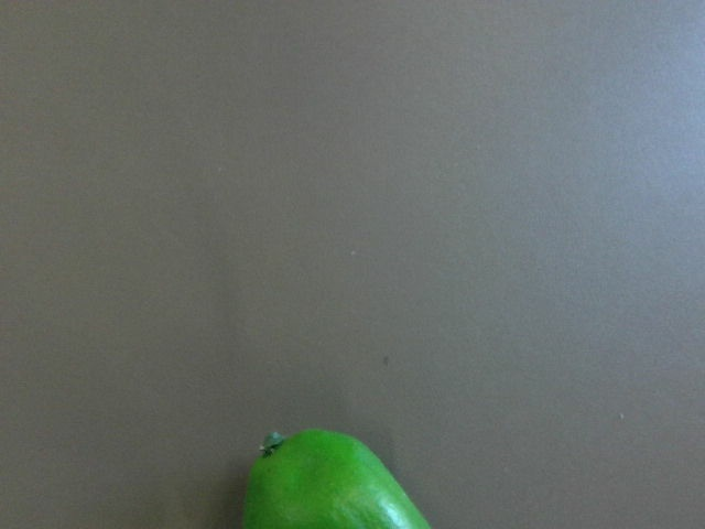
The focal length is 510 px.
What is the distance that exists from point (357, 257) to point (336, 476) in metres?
0.082

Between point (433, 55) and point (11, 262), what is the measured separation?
0.177 m

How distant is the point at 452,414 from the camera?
0.197m

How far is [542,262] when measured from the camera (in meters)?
0.212

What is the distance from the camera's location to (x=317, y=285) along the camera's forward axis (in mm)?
192

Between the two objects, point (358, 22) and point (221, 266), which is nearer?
point (221, 266)

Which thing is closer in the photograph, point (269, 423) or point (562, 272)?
point (269, 423)

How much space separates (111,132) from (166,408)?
0.100 m

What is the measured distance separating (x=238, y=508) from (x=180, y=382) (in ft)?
0.157

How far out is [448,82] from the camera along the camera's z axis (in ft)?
0.698

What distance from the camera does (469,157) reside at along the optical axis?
0.211 m

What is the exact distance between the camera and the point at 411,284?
0.655 feet

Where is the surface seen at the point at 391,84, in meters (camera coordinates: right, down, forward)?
(0.016, -0.074, 0.208)

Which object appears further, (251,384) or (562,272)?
(562,272)

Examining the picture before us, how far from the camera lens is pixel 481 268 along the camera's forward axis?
0.677 ft

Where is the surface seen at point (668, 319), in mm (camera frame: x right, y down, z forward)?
(137, 22, 222)

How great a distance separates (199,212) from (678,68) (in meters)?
0.226

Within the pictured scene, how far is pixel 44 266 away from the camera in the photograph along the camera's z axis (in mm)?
175

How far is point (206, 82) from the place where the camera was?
0.632 ft

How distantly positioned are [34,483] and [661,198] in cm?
26.9

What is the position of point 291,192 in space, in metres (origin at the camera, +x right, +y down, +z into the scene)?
(-0.023, -0.029, 0.194)
